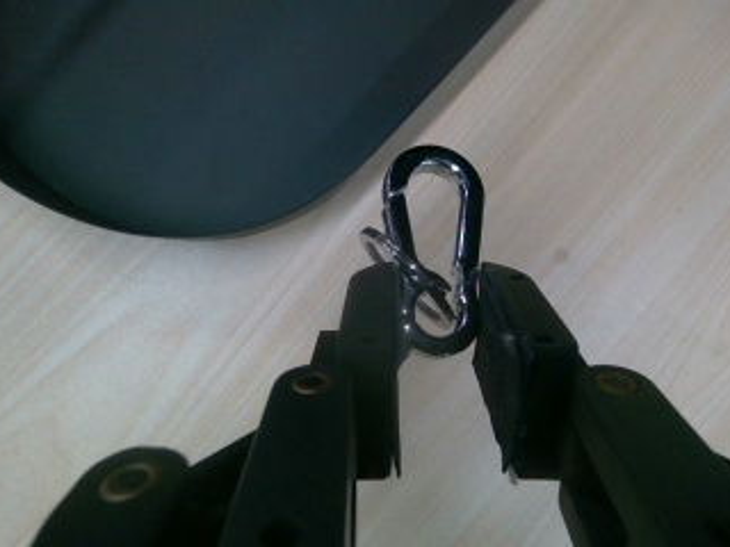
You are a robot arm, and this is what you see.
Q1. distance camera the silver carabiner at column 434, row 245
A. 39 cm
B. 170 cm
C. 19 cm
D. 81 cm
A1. C

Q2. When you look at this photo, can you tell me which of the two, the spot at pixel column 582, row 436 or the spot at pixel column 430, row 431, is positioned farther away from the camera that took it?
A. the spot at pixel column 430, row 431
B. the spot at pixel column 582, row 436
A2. A

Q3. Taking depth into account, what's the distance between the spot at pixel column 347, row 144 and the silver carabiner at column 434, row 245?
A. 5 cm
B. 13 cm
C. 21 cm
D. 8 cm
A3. A

